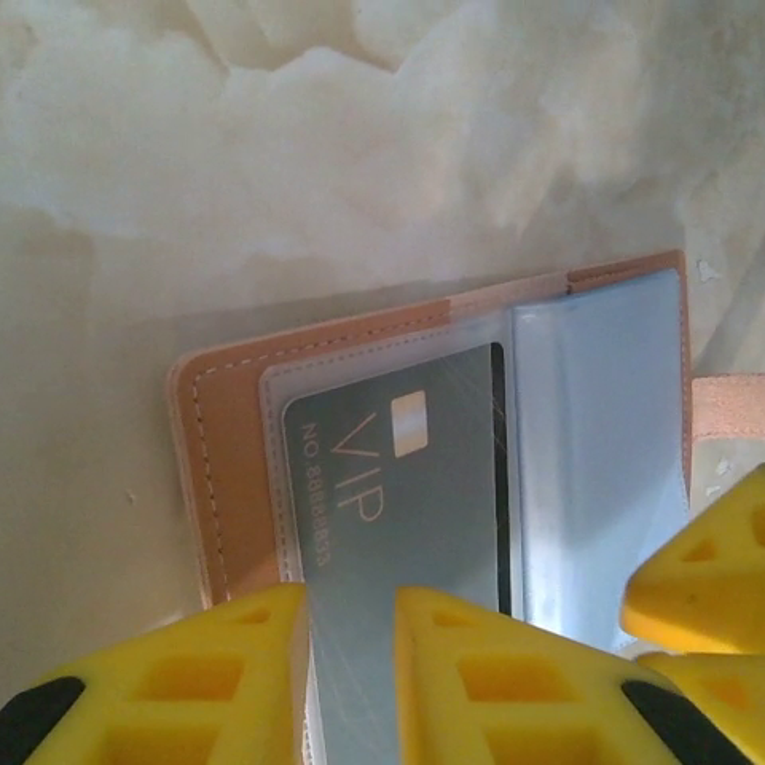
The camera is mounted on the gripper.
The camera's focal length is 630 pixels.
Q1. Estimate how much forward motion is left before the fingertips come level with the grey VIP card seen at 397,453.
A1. 1.1 inches forward.

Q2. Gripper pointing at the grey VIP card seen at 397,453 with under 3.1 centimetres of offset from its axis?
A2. Yep

